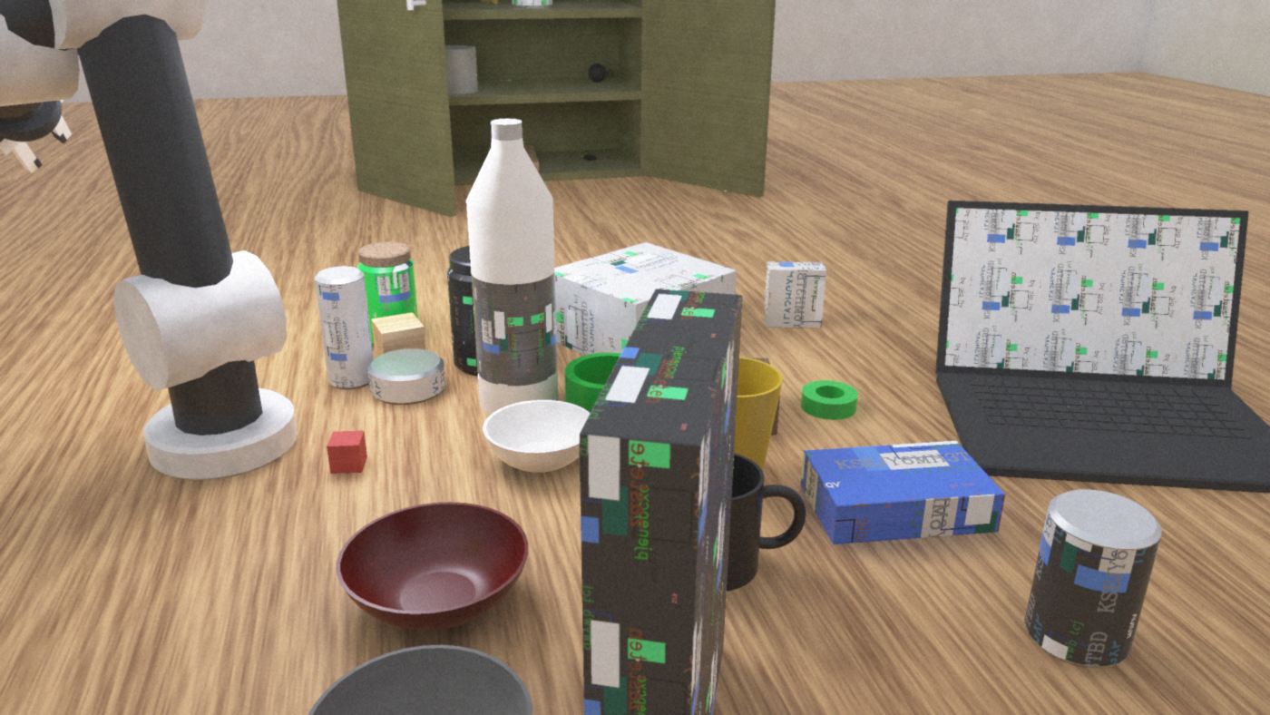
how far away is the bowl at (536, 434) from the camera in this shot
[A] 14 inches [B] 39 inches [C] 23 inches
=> B
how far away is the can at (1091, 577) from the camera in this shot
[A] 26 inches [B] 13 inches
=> A
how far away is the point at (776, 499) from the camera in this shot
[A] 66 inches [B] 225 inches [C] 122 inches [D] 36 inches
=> D
